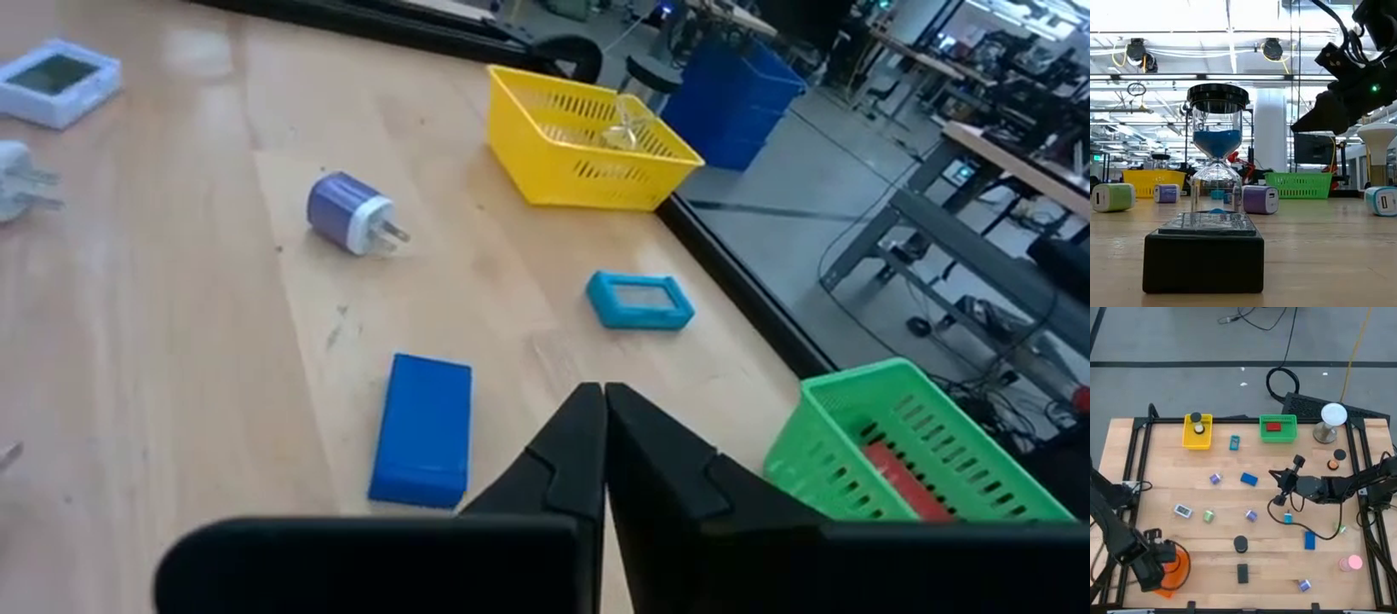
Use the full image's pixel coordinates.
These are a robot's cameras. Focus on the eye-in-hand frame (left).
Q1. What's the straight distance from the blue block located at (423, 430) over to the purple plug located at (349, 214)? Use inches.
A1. 4.9 inches.

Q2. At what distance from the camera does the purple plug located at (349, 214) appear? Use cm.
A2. 27.9 centimetres.

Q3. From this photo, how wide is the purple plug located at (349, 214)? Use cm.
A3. 3.5 centimetres.

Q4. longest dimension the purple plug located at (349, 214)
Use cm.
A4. 5.0 centimetres.

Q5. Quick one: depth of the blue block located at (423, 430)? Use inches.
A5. 8.5 inches.

